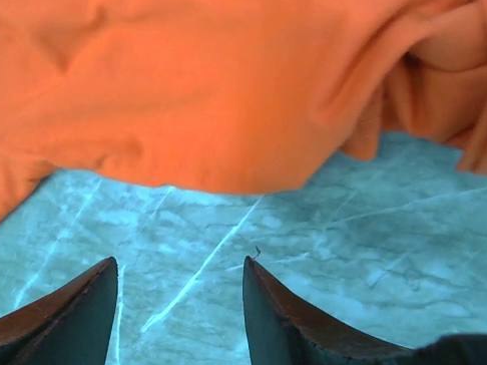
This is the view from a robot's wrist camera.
Input: Is the orange t-shirt seen at (218, 86) on the left or right of the gripper as seen in the photo?
Output: right
Input: how far forward along the approach axis is the orange t-shirt seen at (218, 86) relative to the finger tips
In millimetres, please. No need to be exact.
Output: 85 mm
